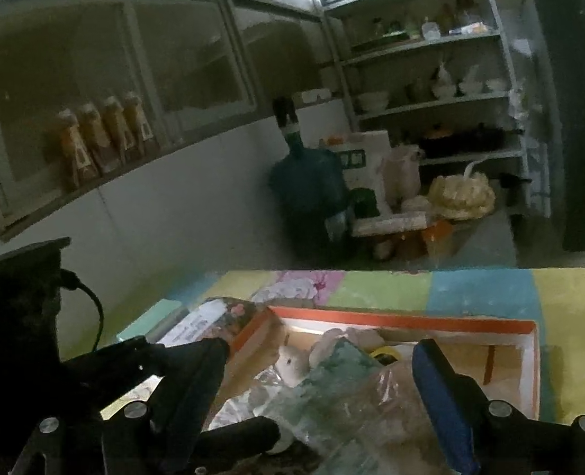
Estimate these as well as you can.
Estimate the distance that separates the spot at (108, 100) and the spot at (323, 85). Use m.
Answer:
Roughly 1.45 m.
Find the distance between the spot at (108, 100) and the camera. Use m.
Answer:
Roughly 0.66 m.
What depth does the camera see the spot at (263, 39) at, in m?
Answer:
Roughly 1.39 m.
What is the depth value of the spot at (323, 85), in m?
Answer:
Roughly 1.83 m.
